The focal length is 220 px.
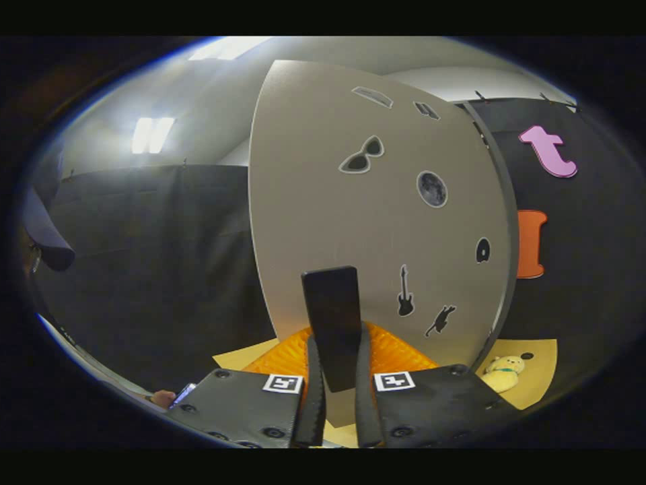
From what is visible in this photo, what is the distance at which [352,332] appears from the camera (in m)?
0.11

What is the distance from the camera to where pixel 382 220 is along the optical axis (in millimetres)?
142

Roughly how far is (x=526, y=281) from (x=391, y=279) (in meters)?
0.72

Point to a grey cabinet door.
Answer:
(375, 222)

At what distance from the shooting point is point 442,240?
15.5 centimetres

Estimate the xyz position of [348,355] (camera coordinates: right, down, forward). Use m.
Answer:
(0.014, 0.075, 0.112)

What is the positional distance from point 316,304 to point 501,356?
2.598ft

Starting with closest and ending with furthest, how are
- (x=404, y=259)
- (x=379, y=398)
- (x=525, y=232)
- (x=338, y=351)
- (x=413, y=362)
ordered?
(x=379, y=398) < (x=413, y=362) < (x=338, y=351) < (x=404, y=259) < (x=525, y=232)

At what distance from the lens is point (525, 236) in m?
0.48

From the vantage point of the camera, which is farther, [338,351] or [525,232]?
[525,232]

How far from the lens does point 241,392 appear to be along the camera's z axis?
58 mm

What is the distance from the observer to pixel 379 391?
2.31 inches

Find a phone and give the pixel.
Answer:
(189, 390)

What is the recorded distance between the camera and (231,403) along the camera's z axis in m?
0.05

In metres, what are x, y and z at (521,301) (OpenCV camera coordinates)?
(0.678, 0.226, 0.501)

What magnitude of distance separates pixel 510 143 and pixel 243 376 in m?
0.86

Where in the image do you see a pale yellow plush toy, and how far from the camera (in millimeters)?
(503,372), 340 millimeters

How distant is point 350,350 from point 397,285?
6.5cm

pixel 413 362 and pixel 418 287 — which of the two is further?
pixel 418 287

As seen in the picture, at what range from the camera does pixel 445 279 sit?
6.09 inches
